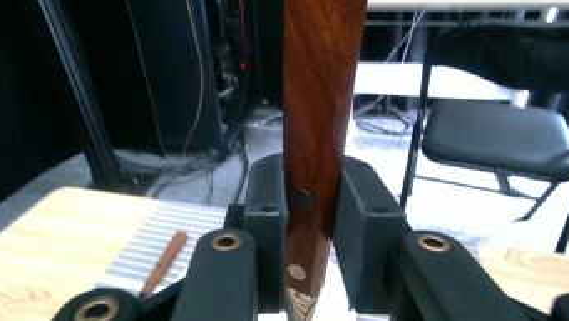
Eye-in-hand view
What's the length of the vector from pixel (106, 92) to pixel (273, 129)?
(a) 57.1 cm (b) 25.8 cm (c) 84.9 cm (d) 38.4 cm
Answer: c
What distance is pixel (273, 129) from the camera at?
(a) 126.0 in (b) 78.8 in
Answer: b
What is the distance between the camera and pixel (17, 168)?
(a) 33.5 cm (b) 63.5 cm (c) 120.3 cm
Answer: c
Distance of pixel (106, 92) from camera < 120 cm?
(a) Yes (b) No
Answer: b
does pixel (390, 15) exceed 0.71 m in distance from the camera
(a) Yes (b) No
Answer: a
